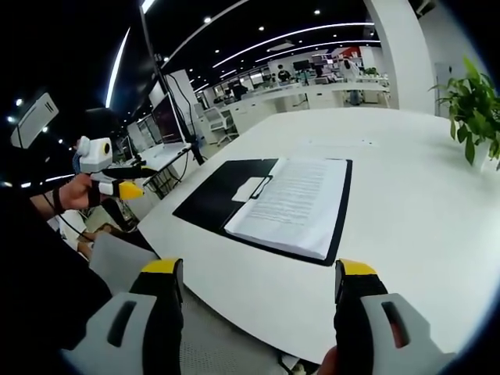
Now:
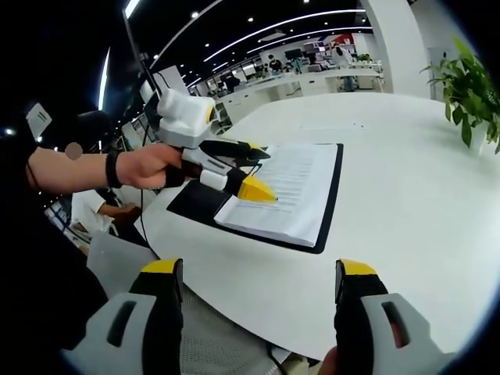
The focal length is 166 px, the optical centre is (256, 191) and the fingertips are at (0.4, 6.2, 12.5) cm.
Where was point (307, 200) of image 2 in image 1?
[318, 214]
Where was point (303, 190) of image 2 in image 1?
[314, 204]
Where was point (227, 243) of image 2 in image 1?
[235, 251]
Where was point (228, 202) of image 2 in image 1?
[238, 212]
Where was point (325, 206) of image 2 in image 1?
[336, 220]
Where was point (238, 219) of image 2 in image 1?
[249, 230]
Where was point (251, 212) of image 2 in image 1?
[263, 224]
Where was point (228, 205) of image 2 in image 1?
[238, 215]
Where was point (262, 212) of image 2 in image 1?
[274, 223]
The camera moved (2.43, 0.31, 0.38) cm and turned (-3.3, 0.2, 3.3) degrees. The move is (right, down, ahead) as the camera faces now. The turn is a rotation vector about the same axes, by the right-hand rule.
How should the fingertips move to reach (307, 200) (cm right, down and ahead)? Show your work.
Same point in image 1: (318, 214)
Lens distortion: too large to triangulate
Estimated depth ~ 29.1 cm
Right of the camera ~ 9.2 cm
Down from the camera ~ 1.7 cm
Offset = (right, down, depth) - fingertips = (9.2, 1.7, 29.1) - (0.4, 6.2, 12.5) = (8.8, -4.5, 16.6) cm
Between the fingers? no
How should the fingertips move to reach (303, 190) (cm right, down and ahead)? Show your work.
Same point in image 1: (314, 204)
Lens distortion: too large to triangulate
Estimated depth ~ 31.7 cm
Right of the camera ~ 9.2 cm
Down from the camera ~ -0.2 cm
Offset = (right, down, depth) - fingertips = (9.2, -0.2, 31.7) - (0.4, 6.2, 12.5) = (8.8, -6.4, 19.2) cm
Between the fingers? no
